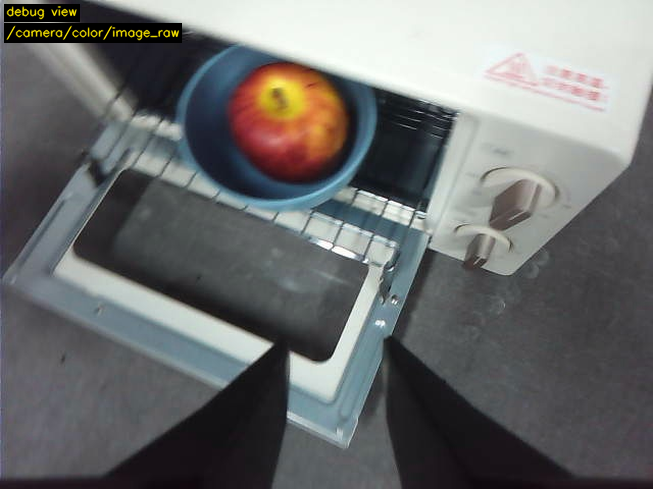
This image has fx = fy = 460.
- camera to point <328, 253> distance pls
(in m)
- The camera is 0.393 m from point <328, 253>.
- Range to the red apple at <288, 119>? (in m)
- The camera is 0.273 m from the red apple at <288, 119>.
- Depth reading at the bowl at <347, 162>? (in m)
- I'd estimate 0.291 m.
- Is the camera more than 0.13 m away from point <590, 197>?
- Yes.
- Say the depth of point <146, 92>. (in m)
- The depth is 0.360 m.
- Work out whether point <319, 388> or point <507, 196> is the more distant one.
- I'd go with point <319, 388>.
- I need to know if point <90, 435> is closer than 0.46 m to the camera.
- Yes.
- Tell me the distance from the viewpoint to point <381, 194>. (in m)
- Depth: 0.334 m.
